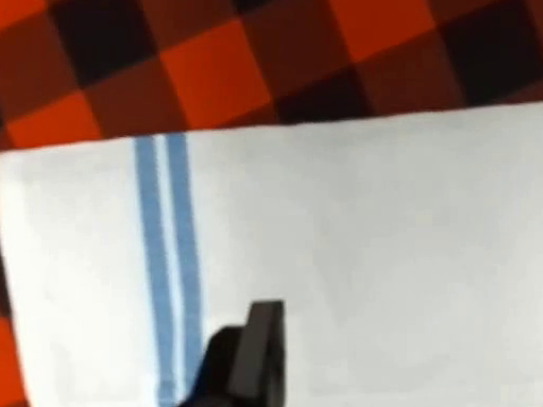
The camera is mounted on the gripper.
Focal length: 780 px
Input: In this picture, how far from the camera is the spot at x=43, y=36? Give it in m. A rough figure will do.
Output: Looks like 0.38 m.
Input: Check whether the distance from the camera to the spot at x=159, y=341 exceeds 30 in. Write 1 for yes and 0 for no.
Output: 0
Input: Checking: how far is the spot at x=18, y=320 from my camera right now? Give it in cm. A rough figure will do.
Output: It's 39 cm away.
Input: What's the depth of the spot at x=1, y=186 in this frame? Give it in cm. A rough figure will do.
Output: That's 38 cm.
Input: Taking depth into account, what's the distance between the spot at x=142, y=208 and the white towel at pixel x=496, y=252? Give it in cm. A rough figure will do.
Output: They're about 17 cm apart.
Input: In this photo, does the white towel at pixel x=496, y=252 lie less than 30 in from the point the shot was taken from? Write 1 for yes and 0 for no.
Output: 1
